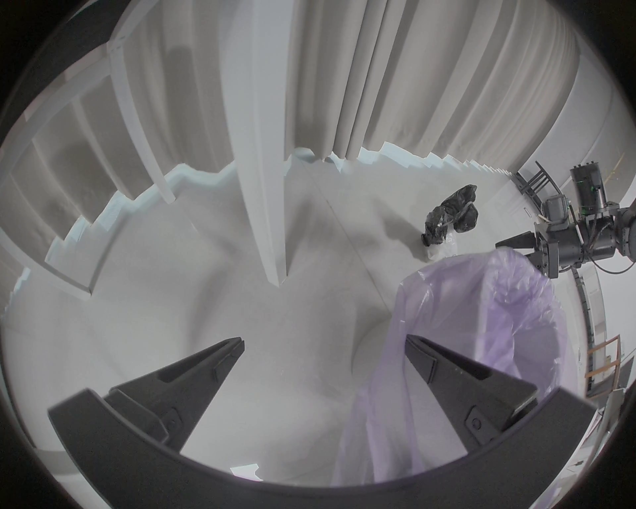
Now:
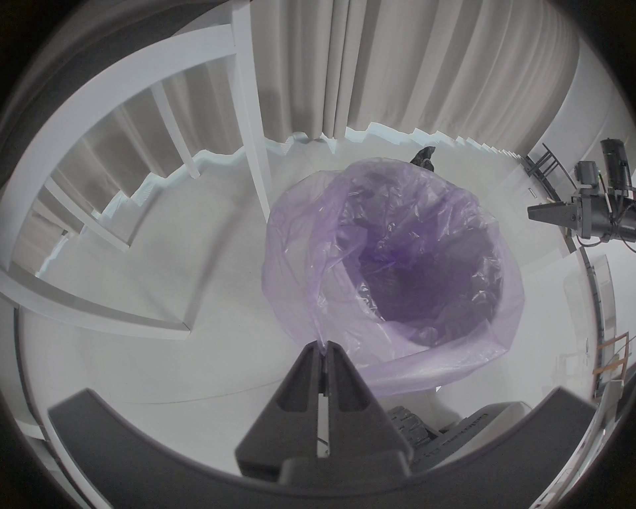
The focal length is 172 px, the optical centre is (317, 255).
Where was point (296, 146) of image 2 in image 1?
[299, 166]
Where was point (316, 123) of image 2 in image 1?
[327, 140]
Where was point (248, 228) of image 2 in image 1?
[241, 288]
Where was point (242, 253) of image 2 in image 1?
[236, 328]
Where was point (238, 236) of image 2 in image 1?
[227, 300]
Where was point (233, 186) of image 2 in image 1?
[218, 218]
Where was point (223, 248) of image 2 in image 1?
[208, 317]
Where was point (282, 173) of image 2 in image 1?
[284, 204]
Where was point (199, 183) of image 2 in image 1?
[174, 211]
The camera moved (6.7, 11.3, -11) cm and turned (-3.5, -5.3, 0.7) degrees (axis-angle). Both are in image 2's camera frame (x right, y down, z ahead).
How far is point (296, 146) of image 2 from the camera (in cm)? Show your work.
In image 1: (299, 166)
Lens distortion: too large to triangulate
Estimated depth ≈ 58.7 cm
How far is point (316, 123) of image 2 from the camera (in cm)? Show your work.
In image 1: (327, 140)
Lens distortion: too large to triangulate
Estimated depth ≈ 51.5 cm
